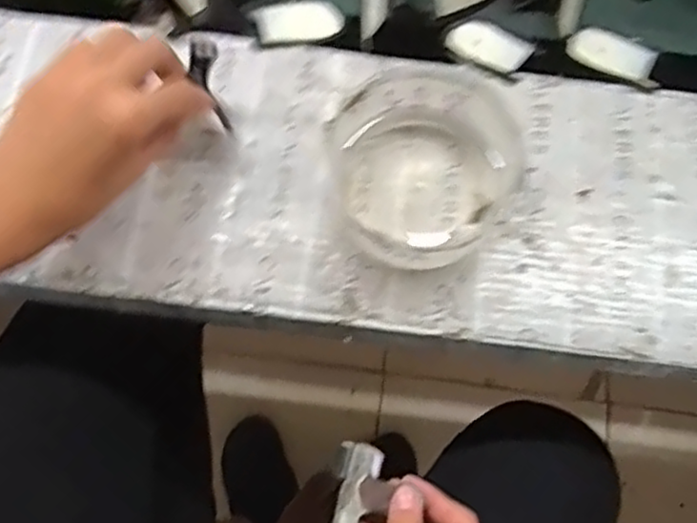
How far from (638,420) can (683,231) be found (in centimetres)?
88.8

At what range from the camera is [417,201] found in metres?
0.459

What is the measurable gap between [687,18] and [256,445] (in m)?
0.974

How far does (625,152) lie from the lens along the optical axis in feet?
1.577

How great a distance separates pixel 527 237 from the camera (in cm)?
46.0

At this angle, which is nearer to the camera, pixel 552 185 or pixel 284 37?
pixel 552 185

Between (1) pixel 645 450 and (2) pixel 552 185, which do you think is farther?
(1) pixel 645 450

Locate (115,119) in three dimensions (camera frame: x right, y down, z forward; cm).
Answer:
(-12.3, -7.5, 38.2)

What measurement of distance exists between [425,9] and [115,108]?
10.01 inches

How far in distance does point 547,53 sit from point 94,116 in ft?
1.051

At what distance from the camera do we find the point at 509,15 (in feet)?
1.773

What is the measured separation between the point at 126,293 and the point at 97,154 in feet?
0.342

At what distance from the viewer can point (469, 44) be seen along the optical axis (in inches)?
20.73

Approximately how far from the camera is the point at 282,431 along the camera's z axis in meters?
1.257

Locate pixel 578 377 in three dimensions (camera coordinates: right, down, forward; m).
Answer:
(0.412, 0.208, 1.262)

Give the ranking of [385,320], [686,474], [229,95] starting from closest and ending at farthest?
[385,320]
[229,95]
[686,474]

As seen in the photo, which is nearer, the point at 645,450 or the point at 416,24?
the point at 416,24

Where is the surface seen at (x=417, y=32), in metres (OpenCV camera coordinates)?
(0.050, -0.165, 0.513)

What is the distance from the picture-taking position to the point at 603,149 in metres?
0.479

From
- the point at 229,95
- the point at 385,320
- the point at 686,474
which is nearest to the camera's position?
the point at 385,320

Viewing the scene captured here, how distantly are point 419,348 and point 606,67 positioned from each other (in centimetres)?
81.3

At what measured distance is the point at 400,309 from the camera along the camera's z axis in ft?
1.467

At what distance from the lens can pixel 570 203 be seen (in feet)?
1.530
